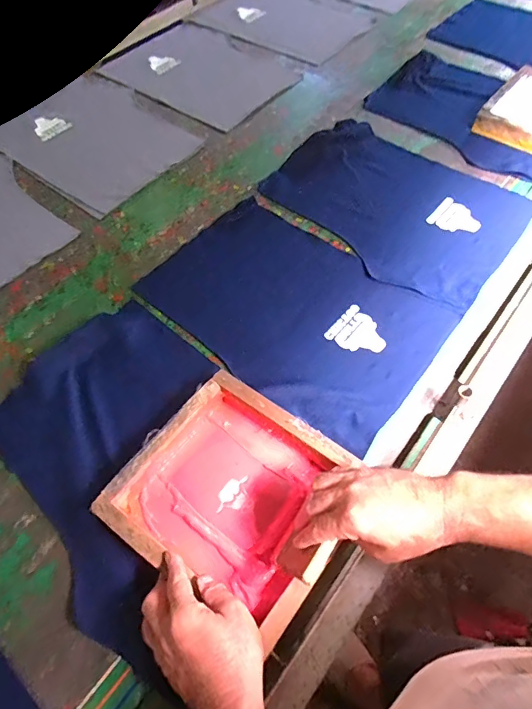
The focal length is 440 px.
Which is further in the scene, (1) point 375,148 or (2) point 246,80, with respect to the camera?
(2) point 246,80

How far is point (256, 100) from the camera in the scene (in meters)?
1.06

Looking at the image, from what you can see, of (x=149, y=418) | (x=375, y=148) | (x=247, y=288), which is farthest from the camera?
(x=375, y=148)

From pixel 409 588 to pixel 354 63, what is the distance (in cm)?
144.5

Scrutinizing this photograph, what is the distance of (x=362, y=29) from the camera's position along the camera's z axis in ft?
4.15

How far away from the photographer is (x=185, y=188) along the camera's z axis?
912mm

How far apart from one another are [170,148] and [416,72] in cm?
63.0

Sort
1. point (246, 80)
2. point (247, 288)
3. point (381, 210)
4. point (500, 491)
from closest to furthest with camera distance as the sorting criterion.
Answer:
point (500, 491), point (247, 288), point (381, 210), point (246, 80)

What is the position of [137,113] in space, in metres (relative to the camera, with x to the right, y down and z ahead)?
(-0.305, -0.573, 1.049)

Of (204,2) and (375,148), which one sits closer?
(375,148)

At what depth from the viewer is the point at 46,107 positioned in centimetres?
107.5

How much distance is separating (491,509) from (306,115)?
96.8 cm

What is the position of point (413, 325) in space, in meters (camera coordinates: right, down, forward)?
(0.240, -0.048, 0.721)

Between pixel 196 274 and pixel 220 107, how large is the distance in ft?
1.66

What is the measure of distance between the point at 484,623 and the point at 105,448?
114.6cm

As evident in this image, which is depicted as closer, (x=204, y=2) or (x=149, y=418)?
(x=149, y=418)

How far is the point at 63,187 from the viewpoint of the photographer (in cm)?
92.1

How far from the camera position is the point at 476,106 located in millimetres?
1048

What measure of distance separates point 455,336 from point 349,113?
58.6cm

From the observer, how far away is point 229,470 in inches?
23.64

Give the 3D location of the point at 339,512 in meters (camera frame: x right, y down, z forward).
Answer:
(0.071, 0.152, 0.425)

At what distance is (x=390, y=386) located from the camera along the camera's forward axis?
2.198 ft

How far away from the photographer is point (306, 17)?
1255 mm
